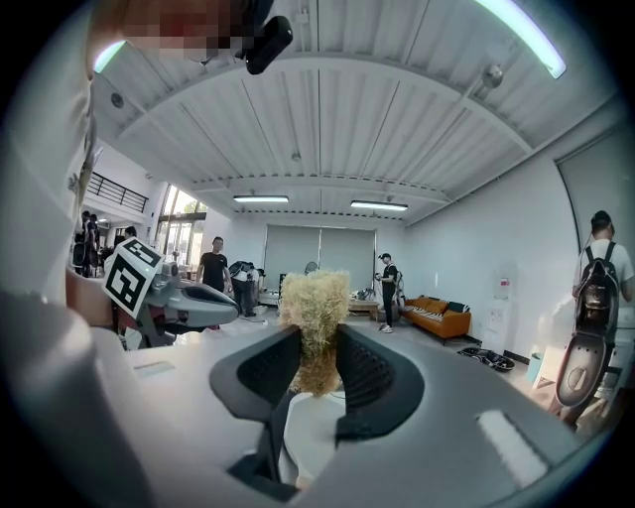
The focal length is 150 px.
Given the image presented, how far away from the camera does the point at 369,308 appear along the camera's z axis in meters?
3.29

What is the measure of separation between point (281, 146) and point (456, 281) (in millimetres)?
3876

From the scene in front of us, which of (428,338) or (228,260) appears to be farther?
(228,260)

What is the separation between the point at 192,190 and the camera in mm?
2579

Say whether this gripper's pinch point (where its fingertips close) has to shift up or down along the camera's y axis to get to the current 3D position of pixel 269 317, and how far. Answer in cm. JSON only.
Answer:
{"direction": "down", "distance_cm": 156.1}

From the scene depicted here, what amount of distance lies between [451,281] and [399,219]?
2.48m

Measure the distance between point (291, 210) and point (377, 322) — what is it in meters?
3.86

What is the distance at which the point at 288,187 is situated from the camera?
8.624ft

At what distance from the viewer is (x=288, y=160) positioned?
2115 mm

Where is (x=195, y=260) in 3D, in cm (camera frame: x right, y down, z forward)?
(-472.5, 38.9, 472.6)

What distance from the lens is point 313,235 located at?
4.58m

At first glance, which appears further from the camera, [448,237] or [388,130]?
[448,237]

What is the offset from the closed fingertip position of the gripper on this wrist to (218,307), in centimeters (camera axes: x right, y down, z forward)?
(-13.2, 2.5, 6.8)

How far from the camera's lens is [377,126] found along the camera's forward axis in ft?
4.48

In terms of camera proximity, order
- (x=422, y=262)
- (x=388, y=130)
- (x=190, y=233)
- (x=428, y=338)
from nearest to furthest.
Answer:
(x=388, y=130) < (x=428, y=338) < (x=422, y=262) < (x=190, y=233)

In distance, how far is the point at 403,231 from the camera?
4.29 m

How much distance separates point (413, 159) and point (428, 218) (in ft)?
6.92

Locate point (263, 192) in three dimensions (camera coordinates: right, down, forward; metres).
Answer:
(-1.311, -1.327, 3.212)

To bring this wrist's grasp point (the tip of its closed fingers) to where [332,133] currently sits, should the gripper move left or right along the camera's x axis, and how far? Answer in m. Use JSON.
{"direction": "right", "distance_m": 0.164}

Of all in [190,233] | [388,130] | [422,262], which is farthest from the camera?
[190,233]

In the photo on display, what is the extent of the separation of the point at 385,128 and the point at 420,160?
819 millimetres

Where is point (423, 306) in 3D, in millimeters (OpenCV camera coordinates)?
(2363, 1283, 2916)

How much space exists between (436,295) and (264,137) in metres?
4.41

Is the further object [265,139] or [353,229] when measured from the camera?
[353,229]

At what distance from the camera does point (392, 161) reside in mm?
1917

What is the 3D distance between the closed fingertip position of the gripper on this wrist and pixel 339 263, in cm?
439.3

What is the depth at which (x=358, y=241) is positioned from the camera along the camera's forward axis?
177.23 inches
